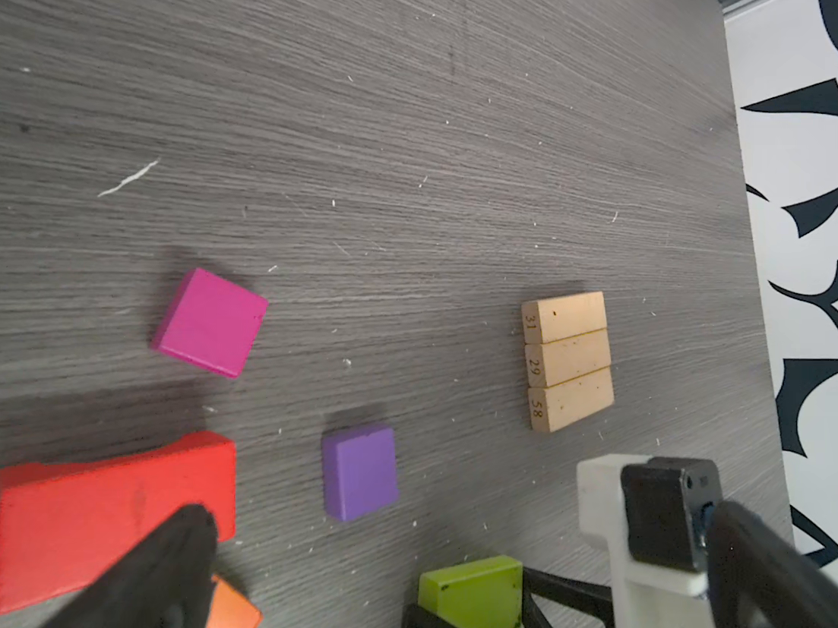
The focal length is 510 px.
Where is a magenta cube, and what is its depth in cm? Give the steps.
Pixel: (205, 335)
Opposite edges: (171, 306), (253, 340)
Size in pixels = sqrt((253 - 171)**2 + (340 - 306)**2) = 89 px
Actual size ~ 3.1 cm
Distance = focal length * actual size / size in pixels = 510 * 3.1 / 89 = 17.8 cm
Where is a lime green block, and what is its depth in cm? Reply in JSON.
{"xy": [473, 594], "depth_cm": 24.2}
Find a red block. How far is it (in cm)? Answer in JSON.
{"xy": [74, 512], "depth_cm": 14.2}
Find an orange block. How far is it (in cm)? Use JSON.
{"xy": [235, 616], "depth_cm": 17.8}
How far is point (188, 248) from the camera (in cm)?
19.9
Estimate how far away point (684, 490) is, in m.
0.17
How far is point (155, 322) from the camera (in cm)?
18.8
